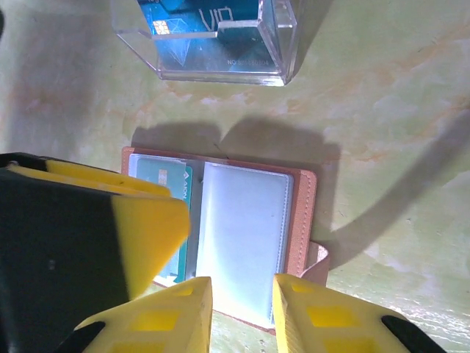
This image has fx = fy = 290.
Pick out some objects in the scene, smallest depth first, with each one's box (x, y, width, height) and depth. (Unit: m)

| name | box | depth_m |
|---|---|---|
| clear plastic box | [111, 0, 192, 86] | 0.153 |
| blue bank card | [138, 0, 142, 73] | 0.160 |

